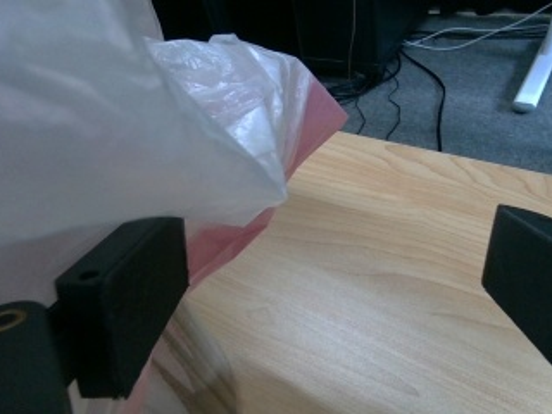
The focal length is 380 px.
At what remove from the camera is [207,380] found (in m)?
0.224

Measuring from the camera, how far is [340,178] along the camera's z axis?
316mm

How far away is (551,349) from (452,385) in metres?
0.138

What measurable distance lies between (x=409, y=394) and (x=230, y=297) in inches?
5.02

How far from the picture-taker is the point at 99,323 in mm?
66

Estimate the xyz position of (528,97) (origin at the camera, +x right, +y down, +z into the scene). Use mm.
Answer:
(843, -365, 1193)

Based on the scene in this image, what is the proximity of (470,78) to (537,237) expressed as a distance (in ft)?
5.213

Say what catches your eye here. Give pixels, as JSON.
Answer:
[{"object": "clear bag", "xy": [90, 112]}]

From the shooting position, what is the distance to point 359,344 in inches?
8.55

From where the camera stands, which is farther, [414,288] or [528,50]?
[528,50]

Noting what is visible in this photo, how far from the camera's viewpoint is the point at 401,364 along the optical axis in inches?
8.02

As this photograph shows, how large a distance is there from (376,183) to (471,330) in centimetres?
13.4

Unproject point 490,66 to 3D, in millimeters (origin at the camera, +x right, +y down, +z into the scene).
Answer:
(853, -559, 1431)

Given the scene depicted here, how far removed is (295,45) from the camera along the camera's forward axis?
4.681ft

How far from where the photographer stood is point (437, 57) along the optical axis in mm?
1555

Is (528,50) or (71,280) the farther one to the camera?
(528,50)

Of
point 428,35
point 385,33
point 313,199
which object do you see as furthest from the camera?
point 428,35

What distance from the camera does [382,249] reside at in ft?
0.847
